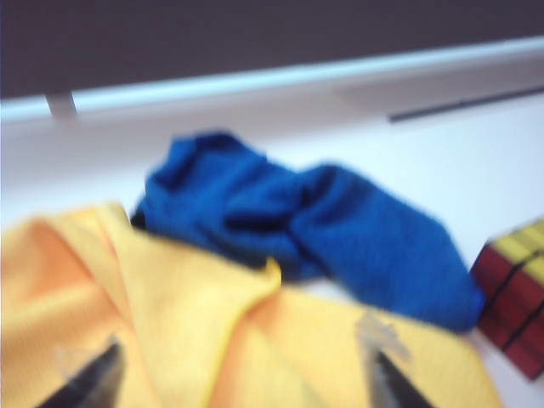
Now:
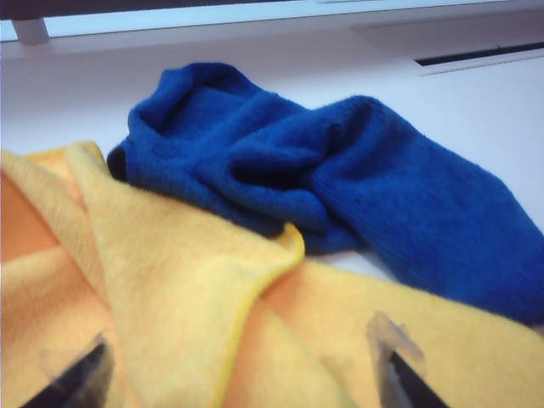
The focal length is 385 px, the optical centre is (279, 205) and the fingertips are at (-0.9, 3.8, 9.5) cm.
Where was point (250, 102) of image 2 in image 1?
[242, 165]
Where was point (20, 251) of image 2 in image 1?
[61, 283]
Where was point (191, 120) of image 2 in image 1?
[195, 180]
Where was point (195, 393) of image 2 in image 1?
[194, 384]
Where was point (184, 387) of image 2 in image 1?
[186, 379]
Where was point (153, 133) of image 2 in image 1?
[165, 192]
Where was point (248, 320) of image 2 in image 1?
[236, 332]
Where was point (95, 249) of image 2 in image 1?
[122, 283]
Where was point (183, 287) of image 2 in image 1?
[187, 309]
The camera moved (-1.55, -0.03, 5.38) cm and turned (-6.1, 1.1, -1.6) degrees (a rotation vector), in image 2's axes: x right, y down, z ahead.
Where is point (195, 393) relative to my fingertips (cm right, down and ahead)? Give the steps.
In image 1: (194, 384)
Lens distortion: small
With the camera's turn undone = (194, 384) rotated by (6.1, -1.1, 1.6) degrees = (186, 335)
Shift in y = 335 - 393 = -58 px
Pixels from centre = 335 - 205 = 130 px
Depth = (focal length * move down - pixels from centre * move ahead) / shift = (385 * (-0.03) - 130 * 5.38) / (-58) = (-11.55 - 699.4) / (-58) = -710.95 / (-58) = 12.3 cm
Right of the camera = (x - centre x) * depth / focal length = (195 - 279) * 12.3 / 385 = -2.7 cm
Down from the camera = (y - centre y) * depth / focal length = (393 - 205) * 12.3 / 385 = 6.0 cm
Offset = (right, down, depth) - fingertips = (-2.7, 6.0, 12.3) - (-0.9, 3.8, 9.5) = (-1.8, 2.2, 2.8) cm
If I closed now, would that point be between the fingertips? no
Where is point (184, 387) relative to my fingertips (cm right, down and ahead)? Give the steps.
In image 1: (186, 379)
Lens distortion: small
With the camera's turn undone = (186, 379) rotated by (6.1, -1.1, 1.6) degrees = (178, 330)
Shift in y = 330 - 387 = -57 px
Pixels from centre = 330 - 205 = 125 px
Depth = (focal length * move down - pixels from centre * move ahead) / shift = (385 * (-0.03) - 125 * 5.38) / (-57) = (-11.55 - 672.5) / (-57) = -684.05 / (-57) = 12.0 cm
Right of the camera = (x - centre x) * depth / focal length = (184 - 279) * 12.0 / 385 = -3.0 cm
Down from the camera = (y - centre y) * depth / focal length = (387 - 205) * 12.0 / 385 = 5.7 cm
Offset = (right, down, depth) - fingertips = (-3.0, 5.7, 12.0) - (-0.9, 3.8, 9.5) = (-2.1, 1.9, 2.5) cm
If I closed now, would that point be between the fingertips? no
